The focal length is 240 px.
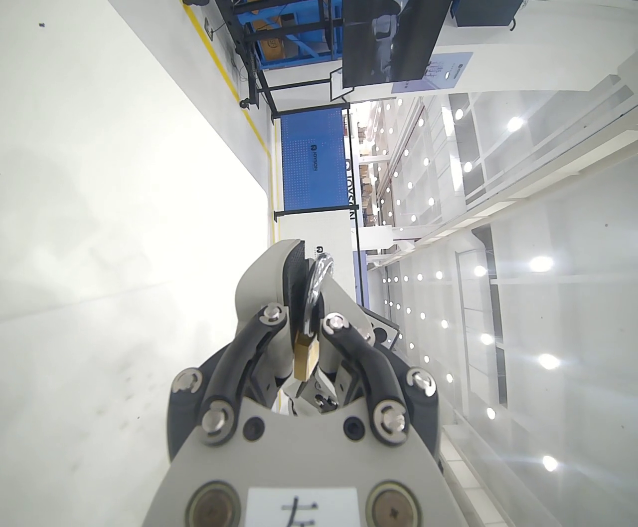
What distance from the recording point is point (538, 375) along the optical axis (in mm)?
4799

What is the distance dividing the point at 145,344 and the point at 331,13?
2.562 meters

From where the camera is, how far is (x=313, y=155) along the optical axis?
3.262m

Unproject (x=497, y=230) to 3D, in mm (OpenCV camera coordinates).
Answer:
(4872, -861, 5973)

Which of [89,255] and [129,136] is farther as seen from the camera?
[129,136]

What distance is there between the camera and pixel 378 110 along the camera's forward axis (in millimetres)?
7140

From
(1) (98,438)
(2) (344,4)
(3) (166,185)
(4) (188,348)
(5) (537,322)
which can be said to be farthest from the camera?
(5) (537,322)

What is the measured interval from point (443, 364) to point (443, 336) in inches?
33.99

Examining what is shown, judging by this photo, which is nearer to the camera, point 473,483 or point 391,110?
point 473,483

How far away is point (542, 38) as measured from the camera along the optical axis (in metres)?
2.252

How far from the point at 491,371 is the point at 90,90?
794.6cm

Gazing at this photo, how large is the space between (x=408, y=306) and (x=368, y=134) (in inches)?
239.70

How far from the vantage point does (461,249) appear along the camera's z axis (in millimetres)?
6781

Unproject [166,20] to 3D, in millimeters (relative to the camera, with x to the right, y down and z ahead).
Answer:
(-796, -1356, 1201)

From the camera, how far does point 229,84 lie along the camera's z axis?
6.544 ft

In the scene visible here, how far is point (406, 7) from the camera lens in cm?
166.2

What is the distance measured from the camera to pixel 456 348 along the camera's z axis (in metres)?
6.840

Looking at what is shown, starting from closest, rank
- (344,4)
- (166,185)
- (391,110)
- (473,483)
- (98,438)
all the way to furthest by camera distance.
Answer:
(98,438) < (166,185) < (344,4) < (473,483) < (391,110)

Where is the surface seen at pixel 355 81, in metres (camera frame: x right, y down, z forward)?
(0.468, -1.848, 2.343)

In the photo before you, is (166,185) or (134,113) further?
(166,185)

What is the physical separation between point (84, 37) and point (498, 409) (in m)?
8.175

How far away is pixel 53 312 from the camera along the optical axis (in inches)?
6.31

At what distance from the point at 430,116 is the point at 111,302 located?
8694 mm
